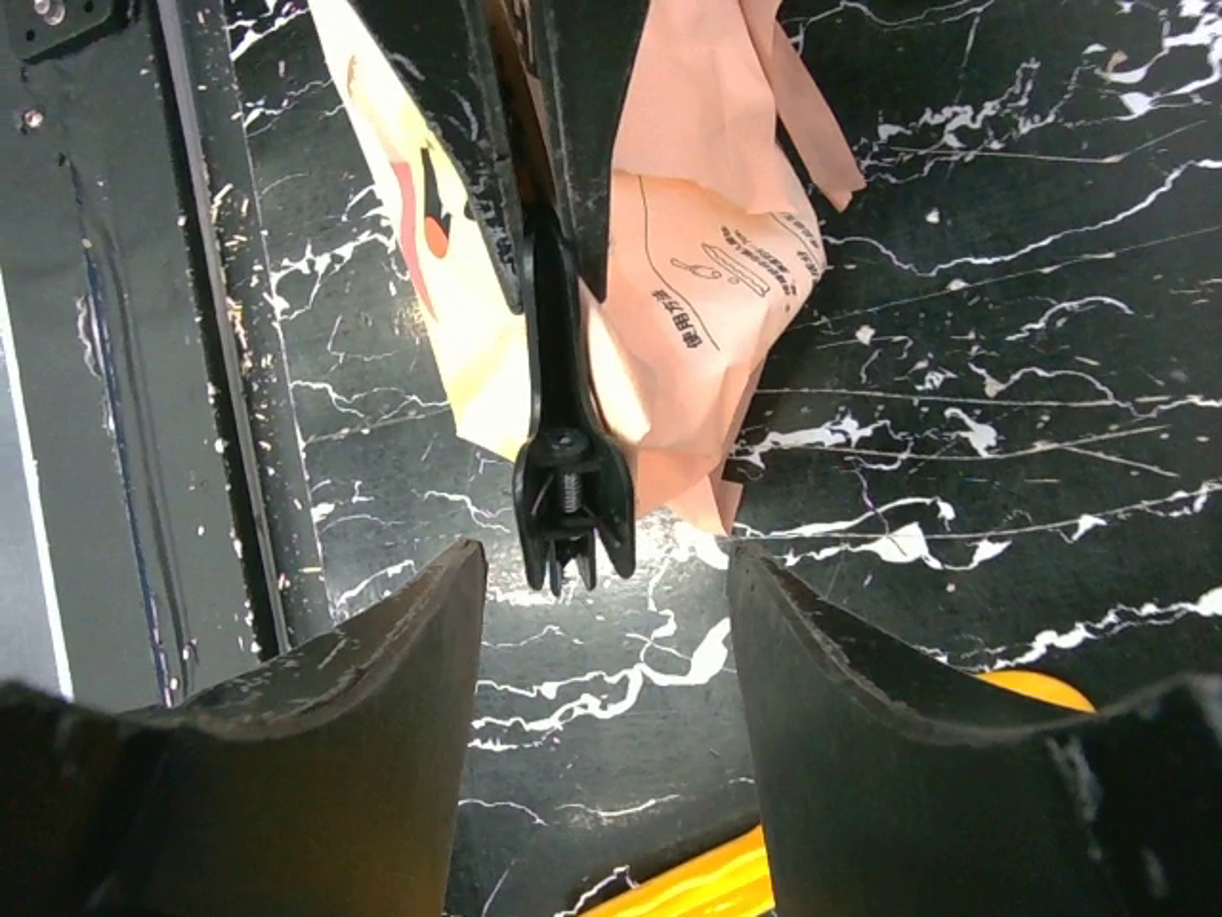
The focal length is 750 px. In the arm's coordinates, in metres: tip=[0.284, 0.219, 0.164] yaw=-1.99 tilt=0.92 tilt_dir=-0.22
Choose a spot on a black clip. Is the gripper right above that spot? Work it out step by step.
Black clip: pixel (569, 472)
Spot straight below the gripper: (621, 559)
Error right in the picture: about -0.009 m
Error up in the picture: about 0.018 m
Picture right, in the arm's axes = (cos(yaw), sin(yaw)) = (cos(-1.99), sin(-1.99)) = (-0.407, -0.913)
Picture up, in the arm's axes = (-sin(yaw), cos(yaw)) = (0.913, -0.407)
Move = error right * picture right + error up * picture up = -0.009 * (-0.407, -0.913) + 0.018 * (0.913, -0.407) = (0.020, 0.001) m
Goal = tip + move = (0.284, 0.219) + (0.020, 0.001) = (0.304, 0.220) m
Length of the move = sqrt(0.020^2 + 0.001^2) = 0.02002 m
Lined up (within 0.02 m)? 0.02002 >= 0.02, so no
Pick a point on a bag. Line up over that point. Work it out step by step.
Bag: pixel (715, 258)
Spot straight below the gripper: (621, 559)
Error right in the picture: about 0.016 m
Error up in the picture: about 0.072 m
Picture right, in the arm's axes = (cos(yaw), sin(yaw)) = (cos(-1.99), sin(-1.99)) = (-0.407, -0.913)
Picture up, in the arm's axes = (-sin(yaw), cos(yaw)) = (0.913, -0.407)
Move = error right * picture right + error up * picture up = 0.016 * (-0.407, -0.913) + 0.072 * (0.913, -0.407) = (0.059, -0.044) m
Goal = tip + move = (0.284, 0.219) + (0.059, -0.044) = (0.343, 0.175) m
Length of the move = sqrt(0.059^2 + (-0.044)^2) = 0.074 m
Lined up to begin with (within 0.02 m)? 0.074 >= 0.02, so no
